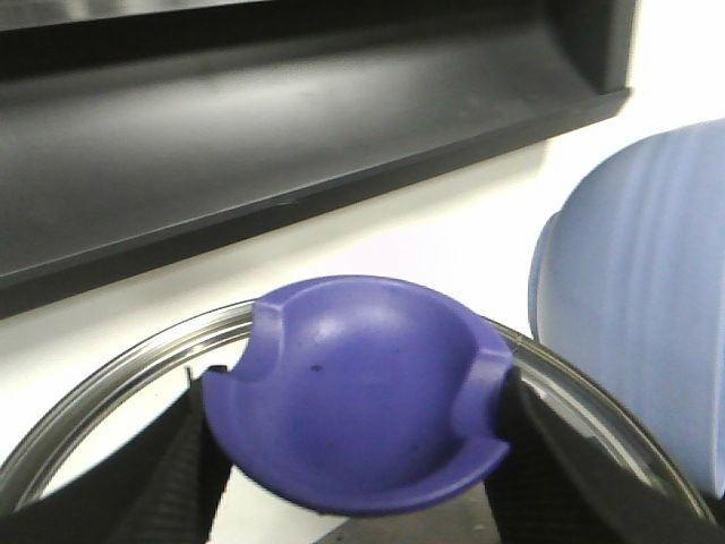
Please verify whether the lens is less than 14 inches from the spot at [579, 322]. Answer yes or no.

Yes

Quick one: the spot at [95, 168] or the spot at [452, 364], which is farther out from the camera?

It would be the spot at [95, 168].

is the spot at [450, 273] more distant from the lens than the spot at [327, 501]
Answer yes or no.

Yes

